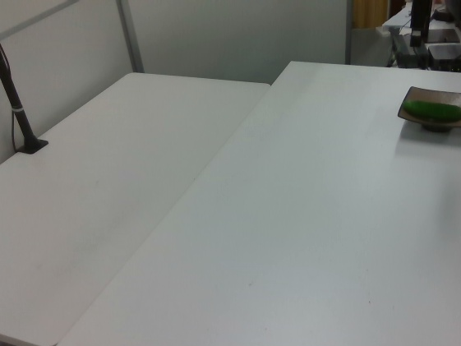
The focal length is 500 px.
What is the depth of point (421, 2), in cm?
97.9
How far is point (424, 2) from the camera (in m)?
0.98
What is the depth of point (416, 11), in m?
0.99
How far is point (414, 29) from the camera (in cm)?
102.0
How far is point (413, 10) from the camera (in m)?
0.99
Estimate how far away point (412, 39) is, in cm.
103.8
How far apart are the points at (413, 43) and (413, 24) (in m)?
0.05
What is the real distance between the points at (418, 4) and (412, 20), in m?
0.03
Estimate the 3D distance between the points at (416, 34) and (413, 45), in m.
0.03
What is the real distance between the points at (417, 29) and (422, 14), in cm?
3.9
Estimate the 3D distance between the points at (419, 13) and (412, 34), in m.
0.05
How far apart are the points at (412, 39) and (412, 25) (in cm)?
3.9
